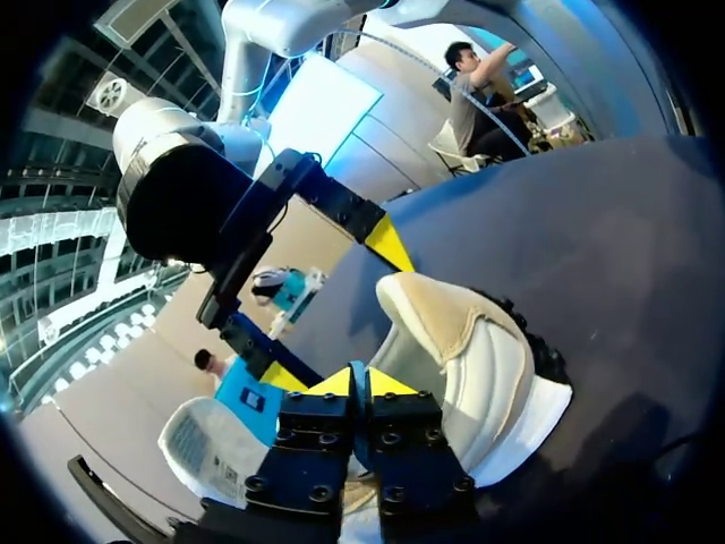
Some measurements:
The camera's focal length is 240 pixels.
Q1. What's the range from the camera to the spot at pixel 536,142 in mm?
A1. 1481

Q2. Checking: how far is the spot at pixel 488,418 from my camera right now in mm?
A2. 67

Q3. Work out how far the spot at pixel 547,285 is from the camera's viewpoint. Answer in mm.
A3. 148

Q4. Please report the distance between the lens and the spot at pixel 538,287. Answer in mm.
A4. 156

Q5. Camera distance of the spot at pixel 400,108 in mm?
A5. 1814

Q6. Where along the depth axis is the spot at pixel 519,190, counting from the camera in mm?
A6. 243

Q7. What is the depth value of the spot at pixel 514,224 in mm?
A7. 222

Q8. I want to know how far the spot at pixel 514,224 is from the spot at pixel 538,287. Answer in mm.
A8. 97

